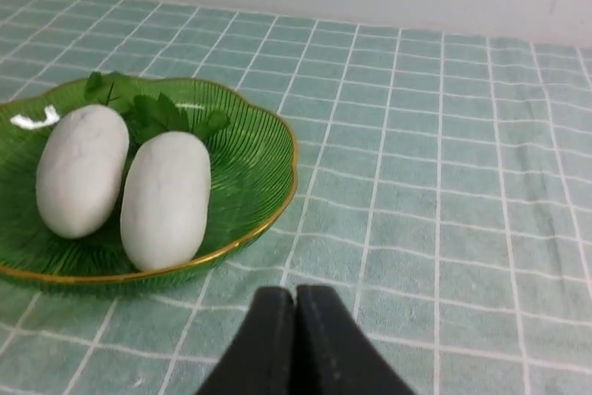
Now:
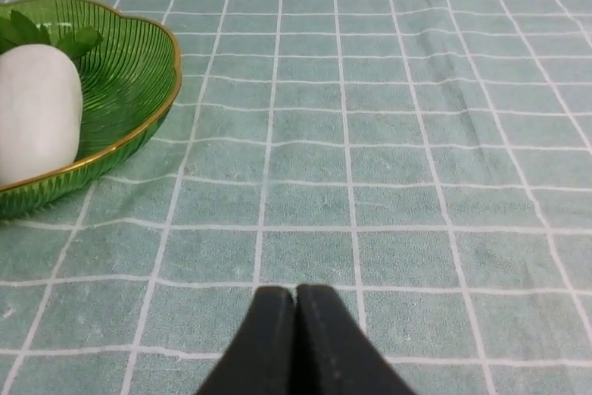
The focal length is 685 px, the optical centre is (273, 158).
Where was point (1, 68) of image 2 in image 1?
[151, 156]
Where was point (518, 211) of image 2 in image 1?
[589, 351]
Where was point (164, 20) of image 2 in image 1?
[283, 103]
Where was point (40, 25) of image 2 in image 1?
[180, 106]
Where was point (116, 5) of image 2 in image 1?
[241, 82]
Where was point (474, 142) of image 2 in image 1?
[557, 272]
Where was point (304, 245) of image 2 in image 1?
[390, 355]
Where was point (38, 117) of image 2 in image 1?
[177, 208]
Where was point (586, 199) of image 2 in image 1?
out of view
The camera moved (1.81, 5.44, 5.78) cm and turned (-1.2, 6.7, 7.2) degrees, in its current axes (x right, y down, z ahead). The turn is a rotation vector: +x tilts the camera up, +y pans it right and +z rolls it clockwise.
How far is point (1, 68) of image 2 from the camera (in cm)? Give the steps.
In image 1: (151, 156)
Lens distortion: small
With the camera's turn undone = (151, 156) rotated by (1.2, -6.7, -7.2) degrees = (66, 162)
Disparity in y = 162 − 68 = 94 px
Pixels from centre = 162 − 158 = 4 px
Depth = (focal length × move down − pixels from centre × move ahead) / disparity = (685 × 5.44 − 4 × 5.78) / 94 = (3726.4 − 23.12) / 94 = 3703.28 / 94 = 39.4 cm
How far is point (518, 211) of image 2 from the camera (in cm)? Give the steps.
In image 1: (589, 351)
Lens distortion: small
With the camera's turn undone = (589, 351) rotated by (1.2, -6.7, -7.2) degrees = (515, 293)
Disparity in y = 293 − 211 = 82 px
Pixels from centre = 293 − 158 = 135 px
Depth = (focal length × move down − pixels from centre × move ahead) / disparity = (685 × 5.44 − 135 × 5.78) / 82 = (3726.4 − 780.3) / 82 = 2946.1 / 82 = 35.9 cm
